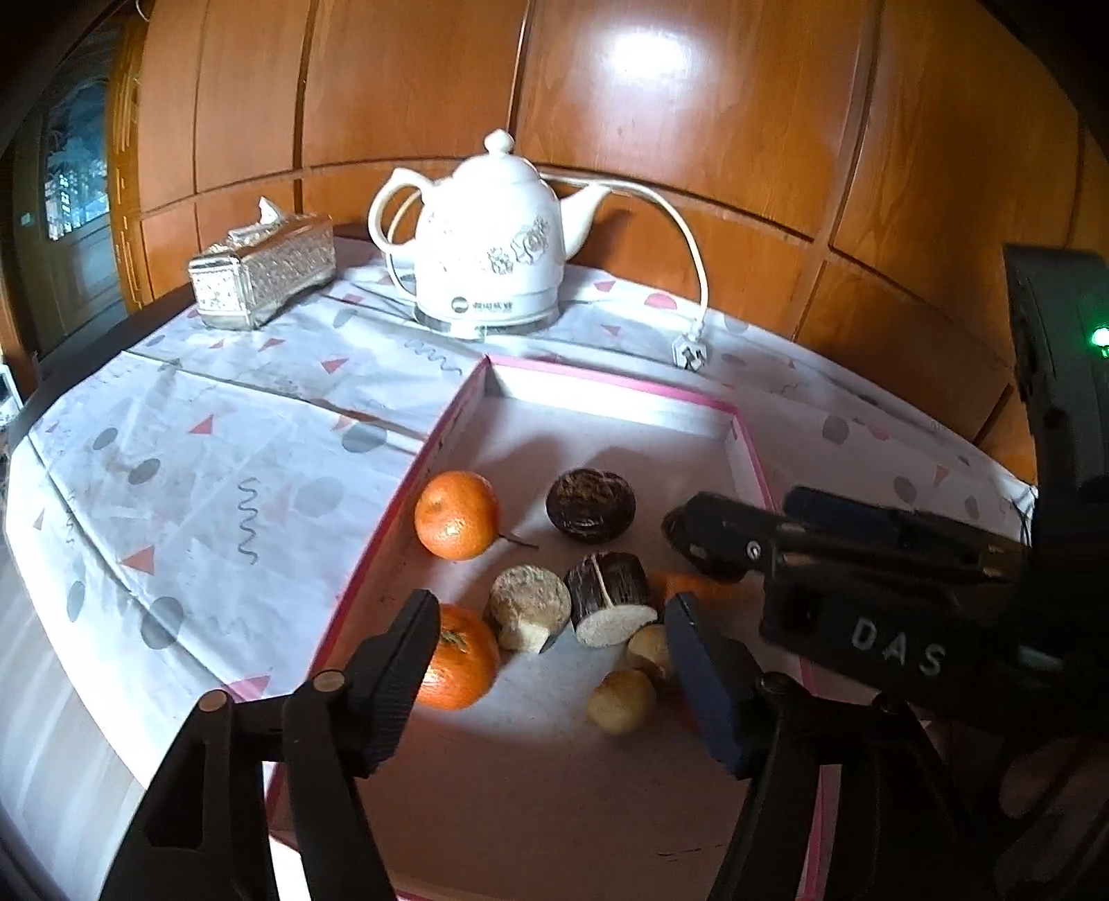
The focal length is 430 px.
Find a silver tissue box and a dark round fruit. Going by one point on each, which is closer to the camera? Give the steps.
Silver tissue box: pixel (264, 271), depth ≈ 34.8 cm
Dark round fruit: pixel (591, 503), depth ≈ 20.4 cm
Comparison: 20.4 < 34.8
Closer to the camera: dark round fruit
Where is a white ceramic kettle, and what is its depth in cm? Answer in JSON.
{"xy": [493, 243], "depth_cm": 32.1}
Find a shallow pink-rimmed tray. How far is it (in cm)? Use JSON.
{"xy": [610, 378], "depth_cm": 28.9}
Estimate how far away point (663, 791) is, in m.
0.128
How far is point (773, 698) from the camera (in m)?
0.067
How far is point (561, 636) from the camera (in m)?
0.175
